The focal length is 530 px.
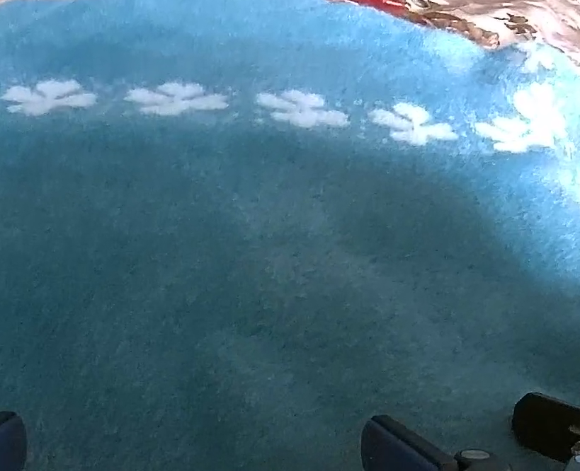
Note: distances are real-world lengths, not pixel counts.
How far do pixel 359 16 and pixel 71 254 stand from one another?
0.31 m

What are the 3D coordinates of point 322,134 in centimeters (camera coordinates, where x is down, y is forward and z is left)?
(-5.6, 28.9, -1.9)

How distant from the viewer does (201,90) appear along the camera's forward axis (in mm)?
298

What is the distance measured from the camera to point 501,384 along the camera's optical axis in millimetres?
190

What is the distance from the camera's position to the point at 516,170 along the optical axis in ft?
1.00

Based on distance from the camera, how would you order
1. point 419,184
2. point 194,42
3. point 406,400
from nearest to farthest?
point 406,400
point 419,184
point 194,42

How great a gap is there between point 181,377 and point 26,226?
0.09 m

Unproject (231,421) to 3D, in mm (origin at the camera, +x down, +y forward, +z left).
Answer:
(58, 159, 17)

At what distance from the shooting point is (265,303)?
195 millimetres

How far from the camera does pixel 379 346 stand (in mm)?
193

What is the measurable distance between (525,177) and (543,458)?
18.7 cm

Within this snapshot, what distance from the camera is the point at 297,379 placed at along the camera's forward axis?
0.575 feet

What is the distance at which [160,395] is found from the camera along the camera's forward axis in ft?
0.52

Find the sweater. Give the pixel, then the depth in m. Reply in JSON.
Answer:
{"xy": [191, 258], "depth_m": 0.203}

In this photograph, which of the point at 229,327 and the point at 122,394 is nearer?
the point at 122,394

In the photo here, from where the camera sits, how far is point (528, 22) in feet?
1.69

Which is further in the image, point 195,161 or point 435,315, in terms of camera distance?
point 195,161

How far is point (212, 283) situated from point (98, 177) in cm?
7.8
